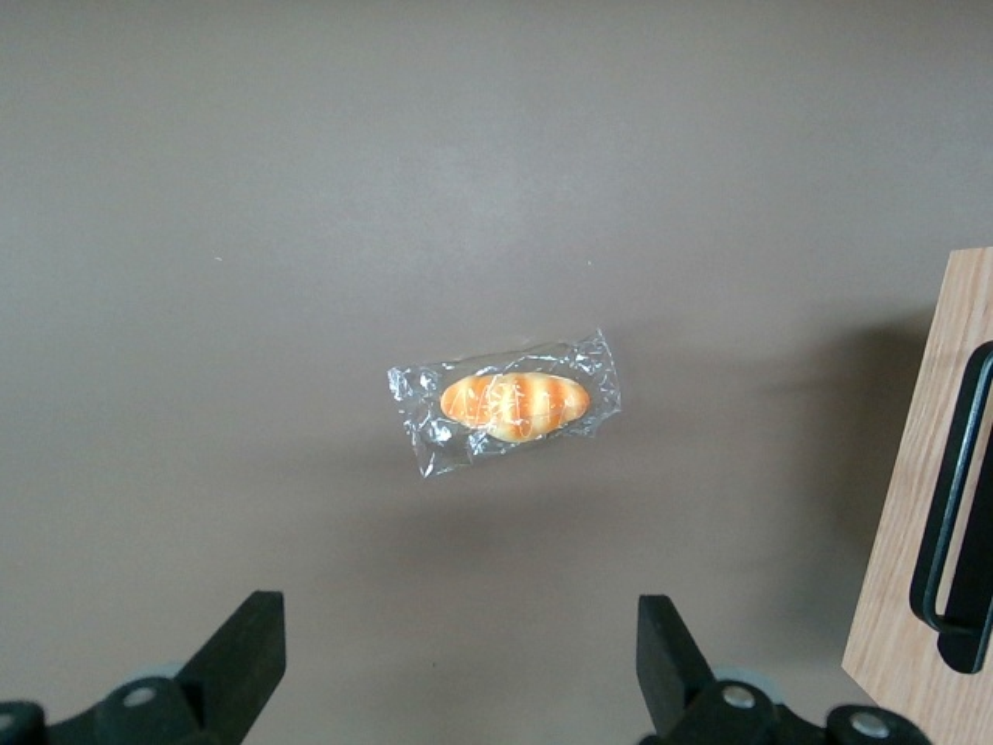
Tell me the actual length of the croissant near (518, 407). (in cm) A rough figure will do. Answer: 13 centimetres
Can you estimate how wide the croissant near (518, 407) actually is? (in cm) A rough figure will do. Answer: 6 centimetres
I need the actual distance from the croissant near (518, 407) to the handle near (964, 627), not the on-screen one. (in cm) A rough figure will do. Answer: 33 centimetres
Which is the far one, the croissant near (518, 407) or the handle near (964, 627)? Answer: the croissant
